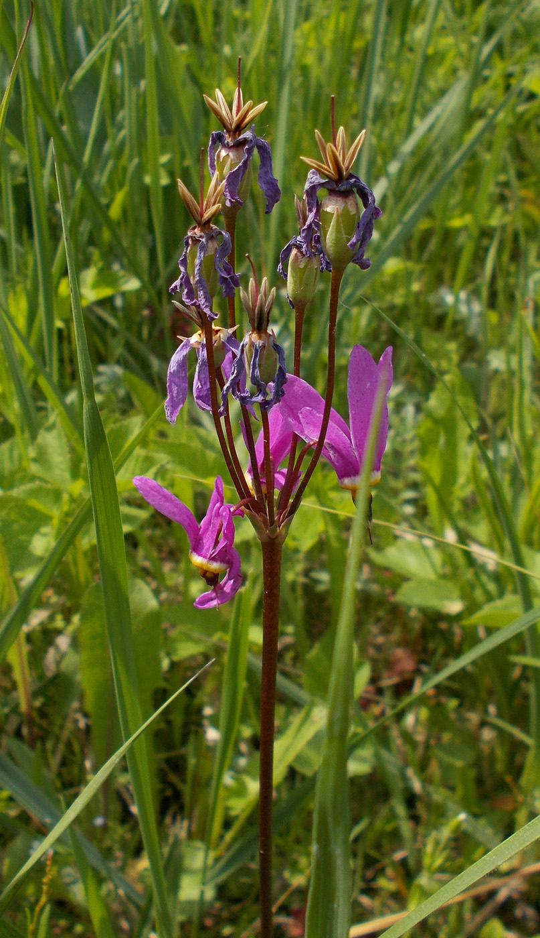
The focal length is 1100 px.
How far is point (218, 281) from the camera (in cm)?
17.3
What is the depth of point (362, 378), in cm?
18.9
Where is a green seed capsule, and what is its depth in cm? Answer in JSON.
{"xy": [338, 226], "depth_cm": 16.9}
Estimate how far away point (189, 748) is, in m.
0.307
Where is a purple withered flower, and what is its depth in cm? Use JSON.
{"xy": [339, 202], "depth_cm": 16.9}
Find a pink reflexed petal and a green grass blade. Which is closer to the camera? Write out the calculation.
Pink reflexed petal: pixel (367, 398), depth ≈ 19.0 cm
Green grass blade: pixel (231, 700), depth ≈ 23.0 cm
Depths: 19.0 < 23.0
Answer: pink reflexed petal
